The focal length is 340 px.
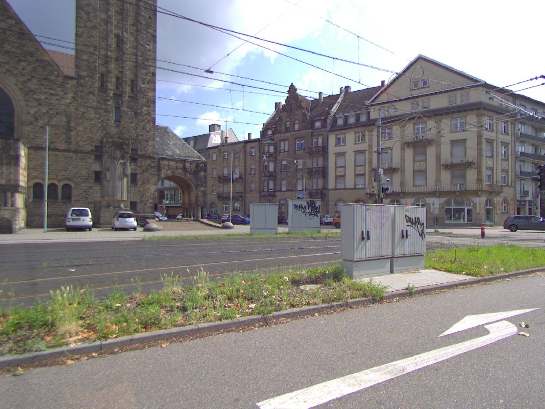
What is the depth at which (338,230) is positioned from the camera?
686 centimetres

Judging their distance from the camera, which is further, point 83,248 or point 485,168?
point 485,168

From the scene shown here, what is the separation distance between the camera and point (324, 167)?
5804 centimetres

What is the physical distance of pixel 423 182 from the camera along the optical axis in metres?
48.6

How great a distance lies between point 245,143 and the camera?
6900 centimetres

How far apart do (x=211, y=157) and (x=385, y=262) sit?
70.6 meters

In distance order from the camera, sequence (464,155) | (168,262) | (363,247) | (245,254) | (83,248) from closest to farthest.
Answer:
(363,247), (168,262), (245,254), (83,248), (464,155)

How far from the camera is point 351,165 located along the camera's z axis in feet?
181

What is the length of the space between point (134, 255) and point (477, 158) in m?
47.5

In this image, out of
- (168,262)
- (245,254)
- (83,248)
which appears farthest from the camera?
(83,248)

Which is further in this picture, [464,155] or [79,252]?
[464,155]

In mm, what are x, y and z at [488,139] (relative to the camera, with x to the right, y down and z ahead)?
(30220, -8667, 45860)

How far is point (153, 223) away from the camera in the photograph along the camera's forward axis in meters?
28.4

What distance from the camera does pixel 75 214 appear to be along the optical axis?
87.6 ft

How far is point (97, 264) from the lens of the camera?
797 centimetres

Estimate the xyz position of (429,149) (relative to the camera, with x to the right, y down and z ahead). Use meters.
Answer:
(22.81, -7.64, 48.08)

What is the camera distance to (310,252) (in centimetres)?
1050

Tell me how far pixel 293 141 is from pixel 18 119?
1645 inches

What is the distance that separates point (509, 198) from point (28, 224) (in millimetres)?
58708

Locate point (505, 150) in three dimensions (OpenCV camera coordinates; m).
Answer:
(33.93, -7.57, 47.68)

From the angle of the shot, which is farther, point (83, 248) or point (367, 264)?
point (83, 248)

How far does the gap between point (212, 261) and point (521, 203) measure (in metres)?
58.6

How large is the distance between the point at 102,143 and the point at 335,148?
36822mm
